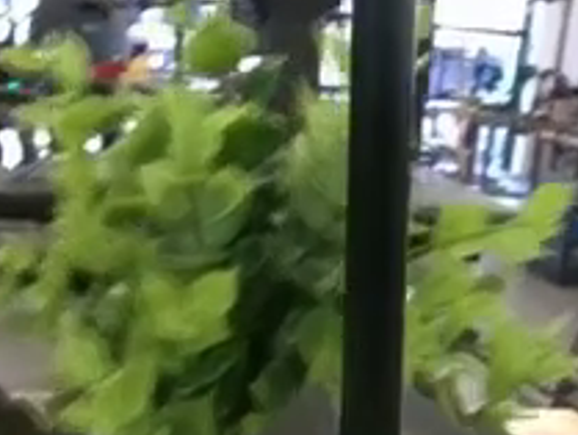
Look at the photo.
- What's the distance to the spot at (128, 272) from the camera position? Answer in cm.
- 16.4 cm
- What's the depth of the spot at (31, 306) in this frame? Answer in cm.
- 17.6 cm
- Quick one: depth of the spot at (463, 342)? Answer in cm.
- 16.9 cm
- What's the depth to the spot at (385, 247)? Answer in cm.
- 8.3 cm
